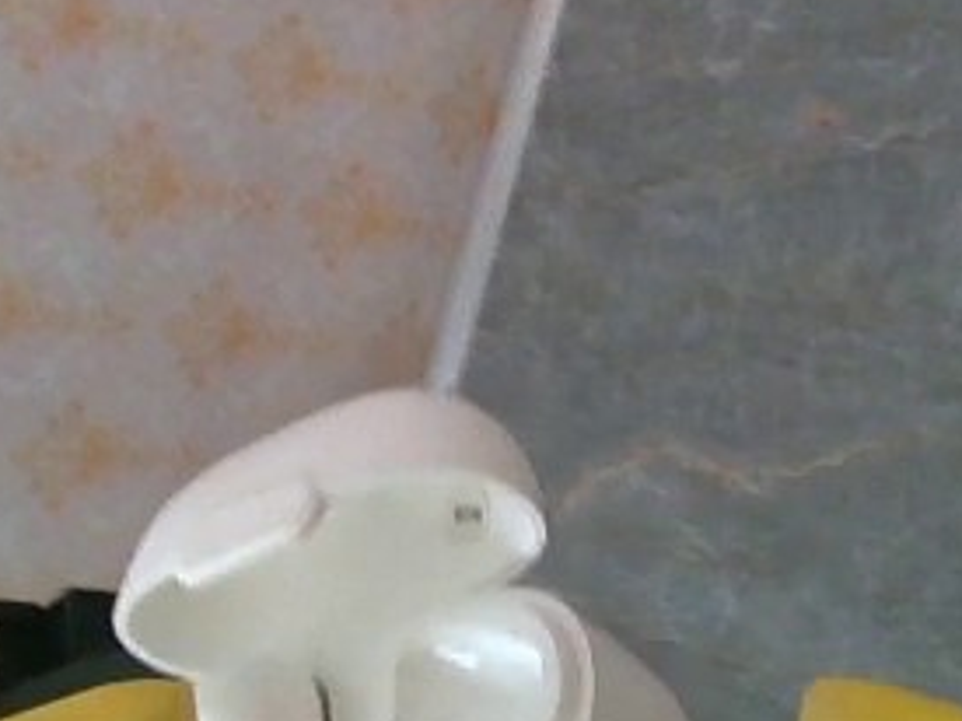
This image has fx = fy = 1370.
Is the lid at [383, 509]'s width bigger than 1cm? Yes.
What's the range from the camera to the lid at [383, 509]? 4.8in.
